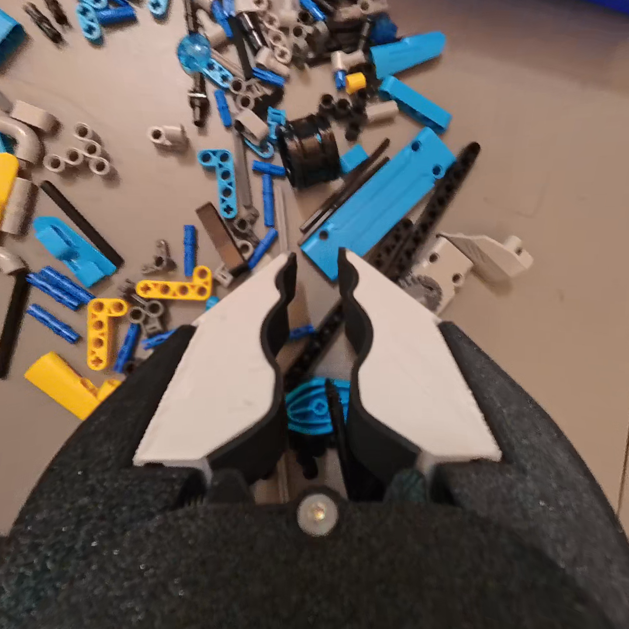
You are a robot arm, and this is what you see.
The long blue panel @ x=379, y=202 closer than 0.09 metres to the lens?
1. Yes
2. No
2
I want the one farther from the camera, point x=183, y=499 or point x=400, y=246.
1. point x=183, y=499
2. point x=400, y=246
2
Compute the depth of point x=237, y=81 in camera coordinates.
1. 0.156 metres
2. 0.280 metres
1
